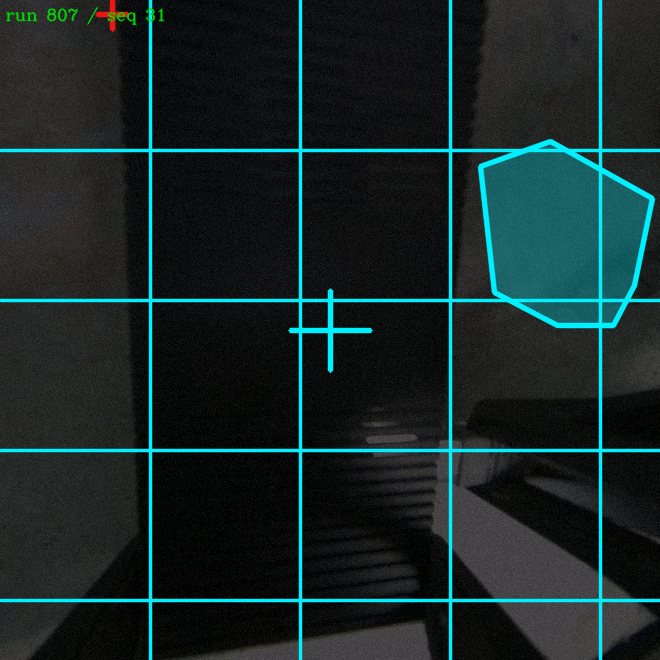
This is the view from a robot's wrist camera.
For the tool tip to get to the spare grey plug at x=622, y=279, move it 11.5 centimetres right, 4.9 centimetres up and 5.5 centimetres forward.
